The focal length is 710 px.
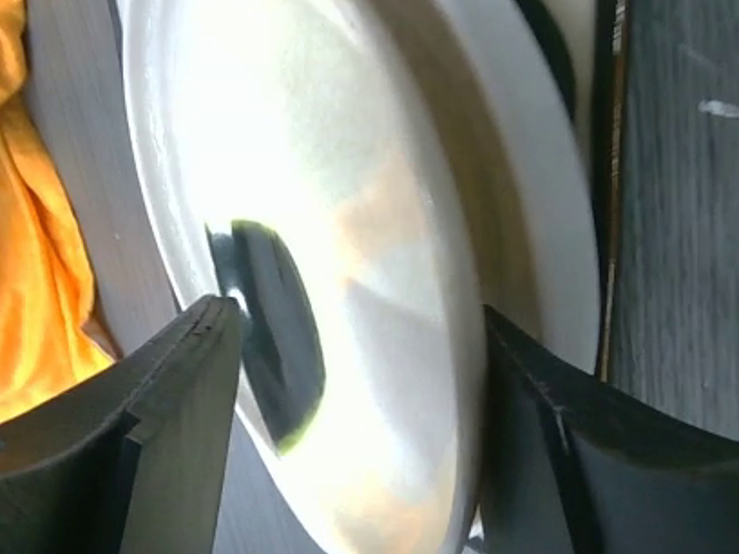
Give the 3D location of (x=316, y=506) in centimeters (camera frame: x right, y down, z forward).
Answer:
(-1.5, 6.5, 20.6)

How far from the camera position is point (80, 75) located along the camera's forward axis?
0.36 meters

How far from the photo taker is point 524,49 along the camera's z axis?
0.12 m

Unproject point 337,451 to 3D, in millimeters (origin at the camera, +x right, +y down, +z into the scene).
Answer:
(-8, 45, 188)

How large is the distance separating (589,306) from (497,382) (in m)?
0.03

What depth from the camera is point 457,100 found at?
125 mm

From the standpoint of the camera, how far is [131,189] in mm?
366

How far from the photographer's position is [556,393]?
0.311 ft

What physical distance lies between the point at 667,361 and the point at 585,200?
60 mm

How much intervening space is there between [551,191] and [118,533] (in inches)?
3.32

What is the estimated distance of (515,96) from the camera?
118 millimetres

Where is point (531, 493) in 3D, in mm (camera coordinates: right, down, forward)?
(21, 28, 95)

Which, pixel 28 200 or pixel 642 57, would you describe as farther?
pixel 28 200

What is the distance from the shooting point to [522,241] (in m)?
0.12

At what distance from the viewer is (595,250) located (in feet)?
0.42

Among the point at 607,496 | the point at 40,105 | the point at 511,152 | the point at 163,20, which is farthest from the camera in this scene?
the point at 40,105

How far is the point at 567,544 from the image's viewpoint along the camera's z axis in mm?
80

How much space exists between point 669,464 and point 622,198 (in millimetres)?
103

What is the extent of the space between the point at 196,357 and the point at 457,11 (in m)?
0.07

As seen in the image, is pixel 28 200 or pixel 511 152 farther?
pixel 28 200

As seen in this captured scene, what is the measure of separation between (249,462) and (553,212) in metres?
0.29

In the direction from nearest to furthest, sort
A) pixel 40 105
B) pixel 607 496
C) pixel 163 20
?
pixel 607 496 < pixel 163 20 < pixel 40 105

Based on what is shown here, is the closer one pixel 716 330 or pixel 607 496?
pixel 607 496
